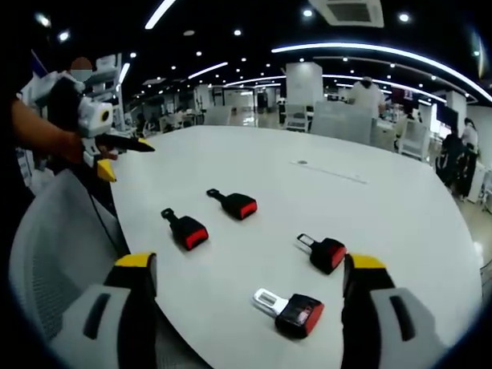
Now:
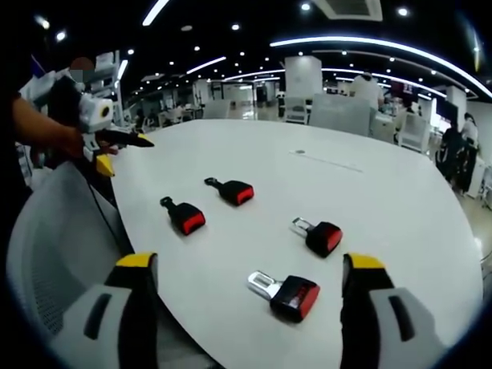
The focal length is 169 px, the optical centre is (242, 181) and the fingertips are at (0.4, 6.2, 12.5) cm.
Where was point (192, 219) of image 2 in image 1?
[195, 234]
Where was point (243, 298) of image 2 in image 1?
[248, 315]
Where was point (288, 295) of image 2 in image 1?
[293, 313]
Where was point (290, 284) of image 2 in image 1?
[295, 302]
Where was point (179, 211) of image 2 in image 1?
[181, 225]
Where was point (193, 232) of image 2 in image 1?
[196, 247]
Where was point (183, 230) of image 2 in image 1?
[185, 245]
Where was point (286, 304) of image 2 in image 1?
[290, 321]
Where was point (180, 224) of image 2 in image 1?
[183, 238]
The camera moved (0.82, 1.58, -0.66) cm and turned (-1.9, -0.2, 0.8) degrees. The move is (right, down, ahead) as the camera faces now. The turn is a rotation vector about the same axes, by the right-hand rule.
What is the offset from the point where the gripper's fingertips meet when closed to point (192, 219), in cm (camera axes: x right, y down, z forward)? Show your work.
In image 1: (195, 234)
Lens distortion: small
Without the rotation = (195, 234) rotated by (1.9, 0.2, -0.8) degrees = (197, 228)
Parallax in y = 228 - 219 = 9 px, too small to triangulate
Depth ≈ 27.7 cm
Right of the camera ≈ -8.7 cm
Down from the camera ≈ 6.6 cm
From the fingertips = (right, down, depth) - fingertips = (-8.7, 6.6, 27.7) - (0.4, 6.2, 12.5) = (-9.1, 0.4, 15.2) cm
Between the fingers? no
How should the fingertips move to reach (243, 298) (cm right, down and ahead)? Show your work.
In image 1: (248, 315)
Lens distortion: too large to triangulate
Depth ≈ 17.3 cm
Right of the camera ≈ 0.1 cm
Down from the camera ≈ 14.5 cm
From the fingertips = (right, down, depth) - fingertips = (0.1, 14.5, 17.3) - (0.4, 6.2, 12.5) = (-0.3, 8.3, 4.8) cm
Between the fingers? no
